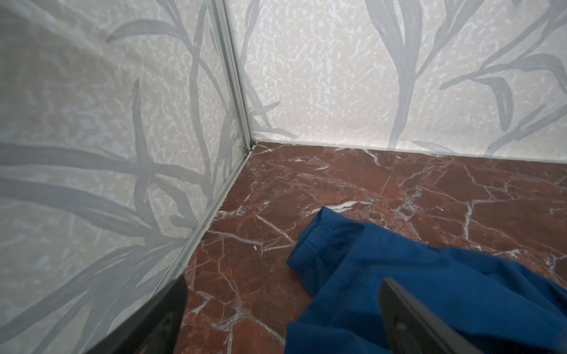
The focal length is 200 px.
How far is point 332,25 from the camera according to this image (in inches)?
15.29

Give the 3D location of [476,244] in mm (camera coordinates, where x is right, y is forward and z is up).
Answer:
(290, 297, -95)

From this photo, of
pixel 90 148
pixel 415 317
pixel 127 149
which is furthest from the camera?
pixel 127 149

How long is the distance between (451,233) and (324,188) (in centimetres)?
21.3

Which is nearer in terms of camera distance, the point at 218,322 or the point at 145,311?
the point at 145,311

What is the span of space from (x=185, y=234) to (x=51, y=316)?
0.20 metres

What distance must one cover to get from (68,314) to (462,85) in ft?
2.31

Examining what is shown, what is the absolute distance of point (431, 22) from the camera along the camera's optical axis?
1.160 ft

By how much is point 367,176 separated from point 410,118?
0.575ft

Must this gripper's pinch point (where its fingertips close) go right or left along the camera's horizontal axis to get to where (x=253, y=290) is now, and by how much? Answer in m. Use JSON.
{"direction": "left", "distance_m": 0.039}

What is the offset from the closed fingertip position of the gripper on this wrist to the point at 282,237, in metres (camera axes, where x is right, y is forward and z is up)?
(0.001, 0.238, -0.044)

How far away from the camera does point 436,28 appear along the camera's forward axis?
14.05 inches

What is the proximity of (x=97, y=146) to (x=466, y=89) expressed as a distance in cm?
63.0

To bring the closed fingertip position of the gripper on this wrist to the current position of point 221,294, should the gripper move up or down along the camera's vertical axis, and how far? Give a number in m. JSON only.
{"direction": "down", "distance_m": 0.103}

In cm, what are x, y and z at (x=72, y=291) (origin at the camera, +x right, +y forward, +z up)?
(-24.3, 22.9, -12.4)

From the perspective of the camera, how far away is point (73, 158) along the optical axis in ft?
0.72

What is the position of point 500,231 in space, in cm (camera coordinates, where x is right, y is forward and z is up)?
(33.9, 30.9, -8.0)

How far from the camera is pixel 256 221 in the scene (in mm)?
361

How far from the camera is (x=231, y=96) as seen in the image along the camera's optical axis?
49.5 cm

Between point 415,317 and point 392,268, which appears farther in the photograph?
point 392,268

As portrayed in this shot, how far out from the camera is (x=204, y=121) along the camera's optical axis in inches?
16.63

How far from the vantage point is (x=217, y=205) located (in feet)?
1.32

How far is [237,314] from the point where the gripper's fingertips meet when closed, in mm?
208

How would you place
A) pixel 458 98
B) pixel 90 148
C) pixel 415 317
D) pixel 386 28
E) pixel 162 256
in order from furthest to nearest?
pixel 458 98, pixel 386 28, pixel 162 256, pixel 90 148, pixel 415 317

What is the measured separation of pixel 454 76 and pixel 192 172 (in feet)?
1.81

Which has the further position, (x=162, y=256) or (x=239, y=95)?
(x=239, y=95)

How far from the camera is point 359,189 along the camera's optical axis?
395 mm
